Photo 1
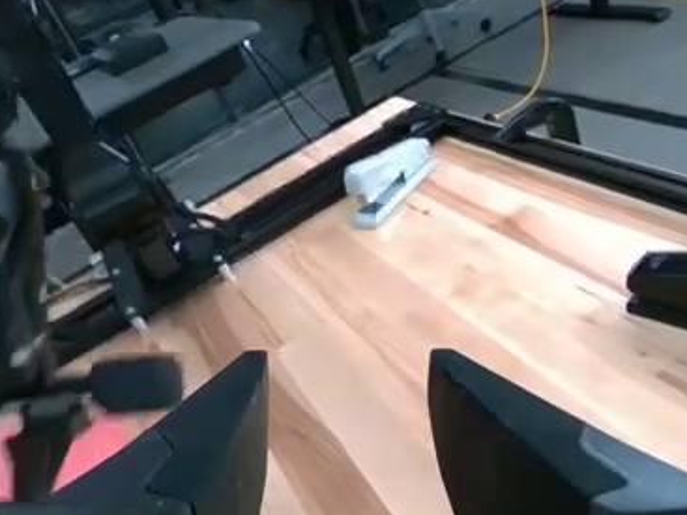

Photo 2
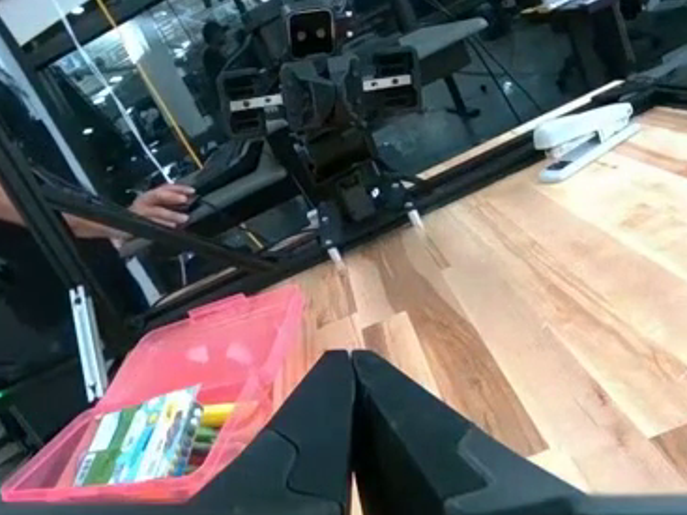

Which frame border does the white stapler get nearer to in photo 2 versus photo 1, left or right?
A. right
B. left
A
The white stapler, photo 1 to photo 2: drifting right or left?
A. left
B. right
B
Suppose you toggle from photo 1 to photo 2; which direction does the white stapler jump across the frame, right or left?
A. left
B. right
B
